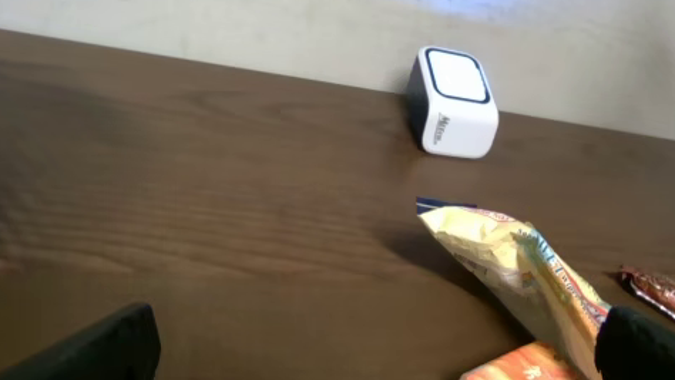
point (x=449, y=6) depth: 57 centimeters
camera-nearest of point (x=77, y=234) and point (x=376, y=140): point (x=77, y=234)
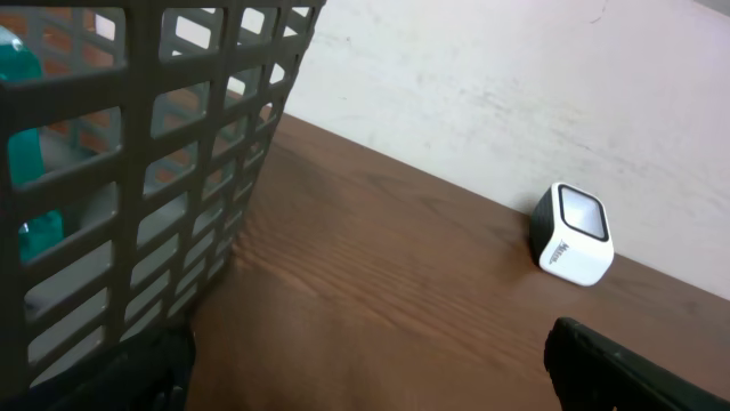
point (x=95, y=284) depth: 12 centimeters
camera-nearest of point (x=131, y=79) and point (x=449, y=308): point (x=131, y=79)
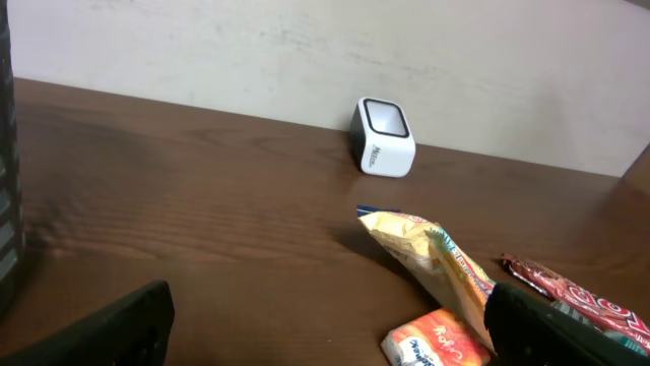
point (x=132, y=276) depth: 27 centimeters
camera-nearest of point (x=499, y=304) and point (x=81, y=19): point (x=499, y=304)
